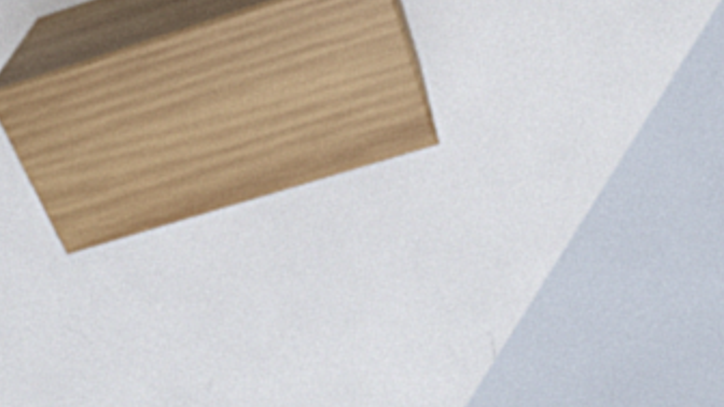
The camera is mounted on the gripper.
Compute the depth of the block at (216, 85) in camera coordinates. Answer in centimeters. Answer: approx. 30cm
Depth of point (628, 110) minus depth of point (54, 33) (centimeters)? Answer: approx. 5cm
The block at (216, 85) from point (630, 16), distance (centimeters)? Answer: approx. 15cm
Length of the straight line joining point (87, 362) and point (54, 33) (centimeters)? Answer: approx. 15cm
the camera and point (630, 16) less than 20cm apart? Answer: nope
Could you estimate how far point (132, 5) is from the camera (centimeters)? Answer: approx. 33cm
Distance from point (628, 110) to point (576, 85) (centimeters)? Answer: approx. 2cm
